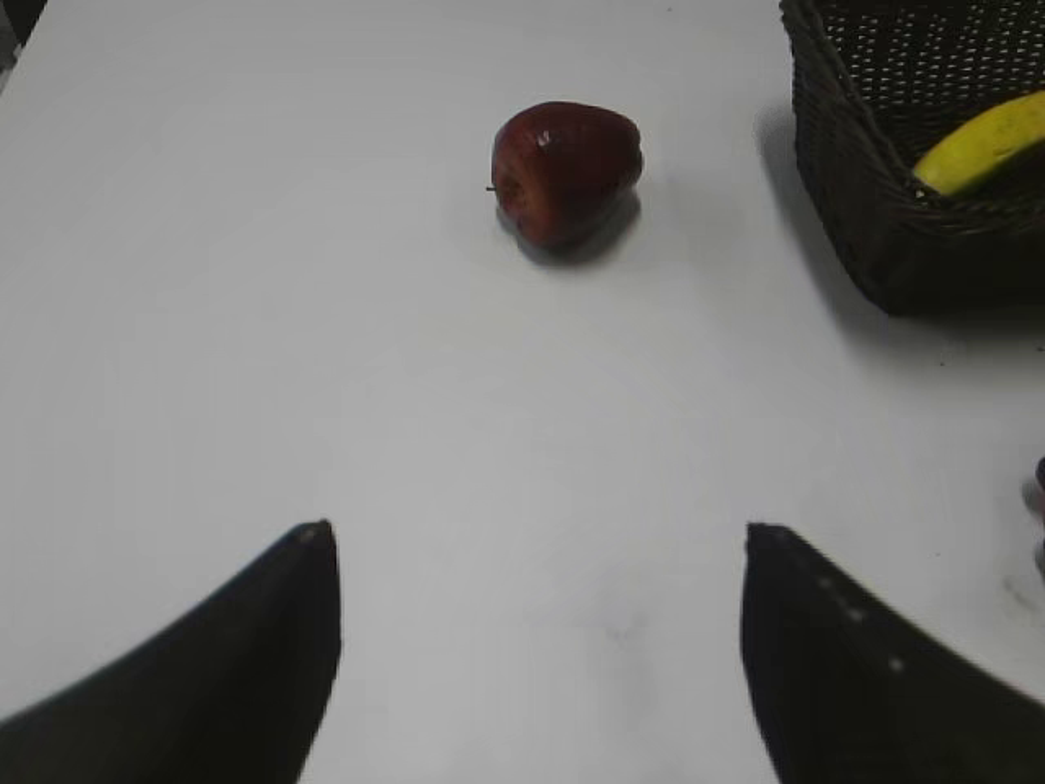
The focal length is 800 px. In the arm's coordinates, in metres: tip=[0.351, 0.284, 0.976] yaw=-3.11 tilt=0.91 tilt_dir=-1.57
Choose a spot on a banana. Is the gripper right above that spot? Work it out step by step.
Banana: pixel (983, 146)
Where the gripper would land: (507, 756)
Gap right in the picture ~ 0.245 m
Gap up in the picture ~ 0.291 m
Picture right, in the arm's axes = (cos(yaw), sin(yaw)) = (cos(-3.11), sin(-3.11)) = (-1.000, -0.032)
Picture up, in the arm's axes = (-sin(yaw), cos(yaw)) = (0.032, -1.000)
Move = gap right * picture right + gap up * picture up = 0.245 * (-1.000, -0.032) + 0.291 * (0.032, -1.000) = (-0.236, -0.299) m
New position = tip + move = (0.351, 0.284) + (-0.236, -0.299) = (0.115, -0.015) m
Length of the move = sqrt((-0.236)**2 + (-0.299)**2) = 0.381 m
Lined up (within 0.02 m)? 0.381 >= 0.02, so no
